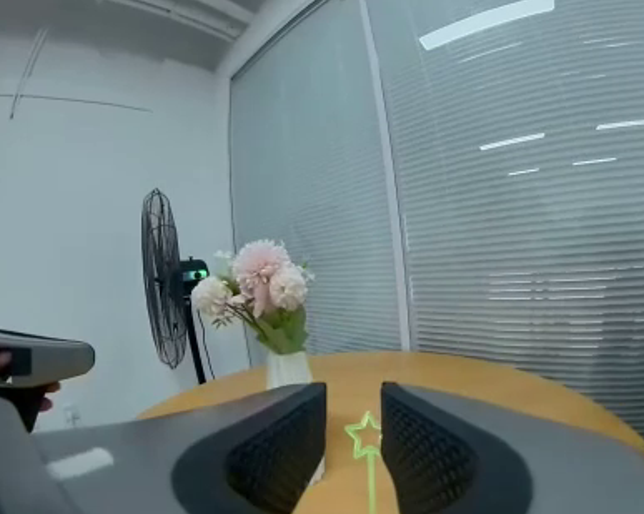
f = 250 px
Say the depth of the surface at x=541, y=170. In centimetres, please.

49.2 cm

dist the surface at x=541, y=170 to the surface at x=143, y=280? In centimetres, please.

183.3 cm

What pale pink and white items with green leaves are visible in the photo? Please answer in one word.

Flowers

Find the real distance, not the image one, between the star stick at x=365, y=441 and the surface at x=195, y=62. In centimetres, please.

250.5 cm

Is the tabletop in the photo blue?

No, it is orange-brown.

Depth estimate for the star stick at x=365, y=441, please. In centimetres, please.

38.8 cm

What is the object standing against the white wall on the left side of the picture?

A black fan.

